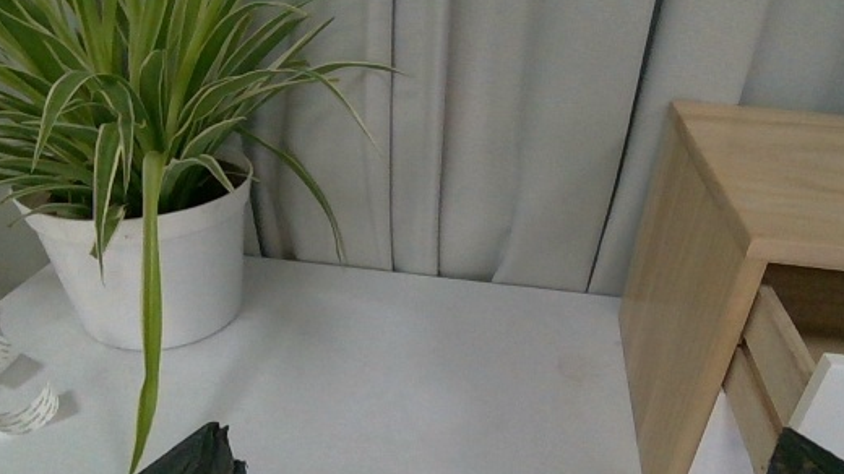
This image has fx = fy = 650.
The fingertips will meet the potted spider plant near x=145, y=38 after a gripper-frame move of 195 mm left, 21 mm up and 370 mm forward.
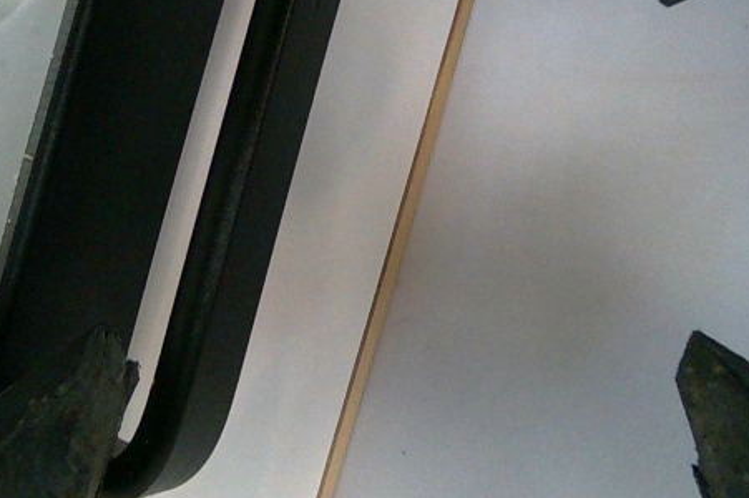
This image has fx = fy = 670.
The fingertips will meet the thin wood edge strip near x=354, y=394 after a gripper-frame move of 3 mm left, 106 mm down and 99 mm forward.
